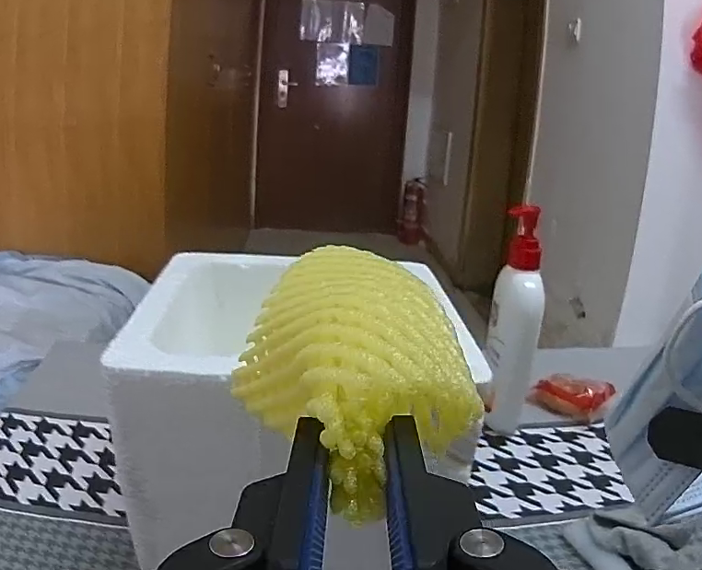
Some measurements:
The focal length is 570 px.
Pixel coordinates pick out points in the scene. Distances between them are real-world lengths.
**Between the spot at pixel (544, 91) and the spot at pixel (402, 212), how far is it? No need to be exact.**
Around 2.0 meters, point to point.

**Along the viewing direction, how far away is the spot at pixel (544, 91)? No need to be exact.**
Somewhere near 2.0 meters.

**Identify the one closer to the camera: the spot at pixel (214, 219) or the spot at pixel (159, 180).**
It looks like the spot at pixel (159, 180) is nearer.

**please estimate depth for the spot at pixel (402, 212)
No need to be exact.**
3.9 meters.

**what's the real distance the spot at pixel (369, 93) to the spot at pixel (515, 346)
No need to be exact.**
Approximately 3.6 meters.

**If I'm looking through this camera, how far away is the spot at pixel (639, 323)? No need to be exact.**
The spot at pixel (639, 323) sits about 1.5 meters away.

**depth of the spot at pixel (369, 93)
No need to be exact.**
3.8 meters or so.

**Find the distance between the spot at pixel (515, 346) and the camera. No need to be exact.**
Maybe 0.5 meters.

